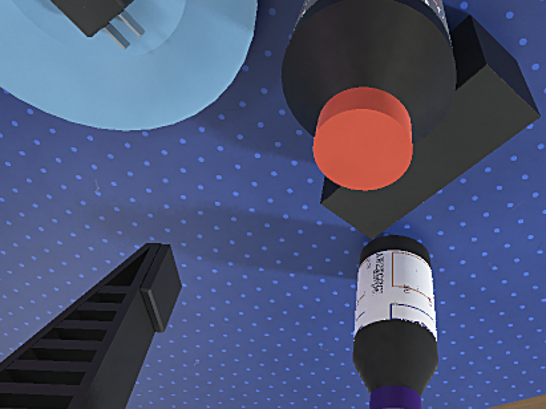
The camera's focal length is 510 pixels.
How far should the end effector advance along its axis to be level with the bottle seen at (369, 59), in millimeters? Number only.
64
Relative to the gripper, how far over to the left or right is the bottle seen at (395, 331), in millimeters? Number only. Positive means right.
22
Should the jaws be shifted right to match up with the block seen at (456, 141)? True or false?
True
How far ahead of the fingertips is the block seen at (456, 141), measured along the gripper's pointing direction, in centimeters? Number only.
12.3
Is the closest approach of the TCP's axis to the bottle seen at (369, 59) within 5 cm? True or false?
True
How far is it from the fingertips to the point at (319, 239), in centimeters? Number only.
25.5
